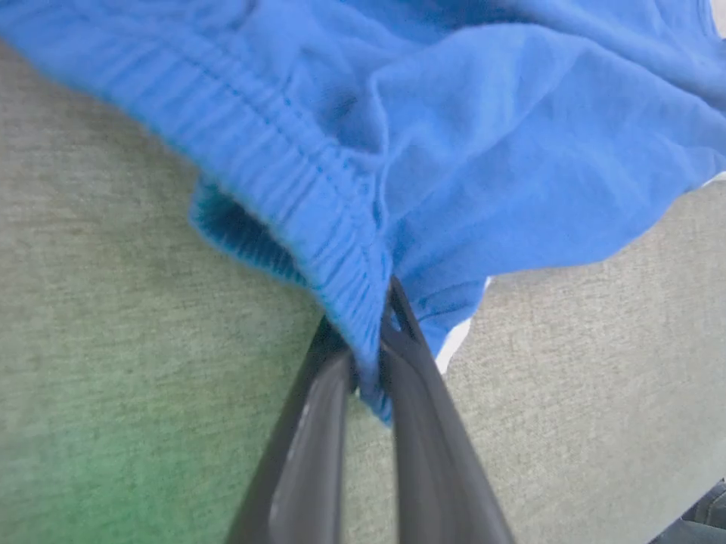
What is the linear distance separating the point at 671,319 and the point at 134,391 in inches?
8.72

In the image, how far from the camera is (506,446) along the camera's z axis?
13.5cm

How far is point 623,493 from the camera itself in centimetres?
16.6

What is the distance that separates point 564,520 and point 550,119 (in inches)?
6.16

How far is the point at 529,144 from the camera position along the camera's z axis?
125 millimetres

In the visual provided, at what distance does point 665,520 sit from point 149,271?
25.3 cm

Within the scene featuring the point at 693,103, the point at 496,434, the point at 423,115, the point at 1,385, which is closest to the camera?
the point at 1,385

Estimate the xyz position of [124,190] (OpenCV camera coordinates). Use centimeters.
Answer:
(-5.7, -1.9, 8.5)

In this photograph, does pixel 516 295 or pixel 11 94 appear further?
pixel 516 295

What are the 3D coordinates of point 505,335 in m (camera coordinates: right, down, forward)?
(0.050, 0.022, 0.134)

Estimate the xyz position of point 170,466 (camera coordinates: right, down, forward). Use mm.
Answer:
(-47, 48, 90)

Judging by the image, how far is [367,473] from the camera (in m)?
0.11

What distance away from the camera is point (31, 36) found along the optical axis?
65 millimetres

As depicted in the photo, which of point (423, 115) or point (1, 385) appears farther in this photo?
point (423, 115)

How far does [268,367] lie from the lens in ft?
0.33

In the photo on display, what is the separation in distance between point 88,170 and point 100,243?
0.02 m

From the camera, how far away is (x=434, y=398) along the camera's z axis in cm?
6.7

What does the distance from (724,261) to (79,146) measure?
292 mm

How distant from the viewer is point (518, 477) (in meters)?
0.14

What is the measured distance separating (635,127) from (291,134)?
150 mm

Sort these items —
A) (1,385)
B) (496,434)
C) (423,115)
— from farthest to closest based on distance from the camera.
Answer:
1. (496,434)
2. (423,115)
3. (1,385)

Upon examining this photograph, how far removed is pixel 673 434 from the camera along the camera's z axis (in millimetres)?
181

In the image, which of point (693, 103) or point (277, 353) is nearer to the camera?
point (277, 353)
